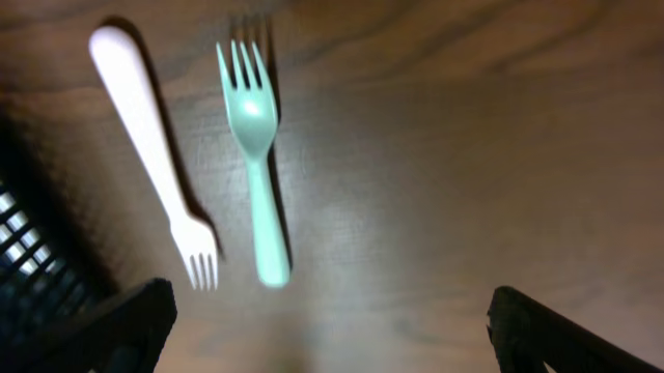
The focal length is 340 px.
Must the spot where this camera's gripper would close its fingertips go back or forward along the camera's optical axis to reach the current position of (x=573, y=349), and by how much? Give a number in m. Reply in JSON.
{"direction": "back", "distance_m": 0.030}

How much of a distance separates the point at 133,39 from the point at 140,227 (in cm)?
11.7

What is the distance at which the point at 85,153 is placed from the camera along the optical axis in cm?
18.9

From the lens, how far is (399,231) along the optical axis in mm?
210

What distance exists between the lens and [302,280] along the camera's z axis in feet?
0.779

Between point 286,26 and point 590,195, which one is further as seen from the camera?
point 590,195

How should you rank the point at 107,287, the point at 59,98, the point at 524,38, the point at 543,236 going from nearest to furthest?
the point at 524,38, the point at 59,98, the point at 543,236, the point at 107,287

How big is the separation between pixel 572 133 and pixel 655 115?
0.123 feet

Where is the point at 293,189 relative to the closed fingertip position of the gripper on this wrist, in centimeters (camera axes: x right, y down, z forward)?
(-2.1, -3.3, 10.2)

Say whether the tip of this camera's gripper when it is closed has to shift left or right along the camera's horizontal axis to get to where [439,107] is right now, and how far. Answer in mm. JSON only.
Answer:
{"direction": "right", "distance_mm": 55}

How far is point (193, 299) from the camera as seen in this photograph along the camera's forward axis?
0.833ft

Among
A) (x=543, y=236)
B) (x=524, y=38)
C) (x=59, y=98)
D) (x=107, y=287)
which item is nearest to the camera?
(x=524, y=38)

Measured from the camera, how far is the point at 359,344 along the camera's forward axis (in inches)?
10.86

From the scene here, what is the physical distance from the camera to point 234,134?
0.566 ft

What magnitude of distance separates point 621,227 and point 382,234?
0.144m

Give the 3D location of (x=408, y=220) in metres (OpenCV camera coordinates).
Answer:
(0.048, 0.021, 0.205)

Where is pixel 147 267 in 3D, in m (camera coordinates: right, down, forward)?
(-0.128, 0.059, 0.237)

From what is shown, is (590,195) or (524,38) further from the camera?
(590,195)

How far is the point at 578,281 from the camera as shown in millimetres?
227

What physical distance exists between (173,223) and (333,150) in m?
0.108

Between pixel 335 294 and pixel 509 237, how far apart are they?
12.3 cm

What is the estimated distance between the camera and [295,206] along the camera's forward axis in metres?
0.203

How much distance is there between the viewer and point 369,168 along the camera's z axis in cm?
18.7

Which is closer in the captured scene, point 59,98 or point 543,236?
point 59,98

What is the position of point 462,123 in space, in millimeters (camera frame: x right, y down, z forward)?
(68, -31, 171)

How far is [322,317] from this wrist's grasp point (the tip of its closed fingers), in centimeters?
17.7

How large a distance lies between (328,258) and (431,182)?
0.084m
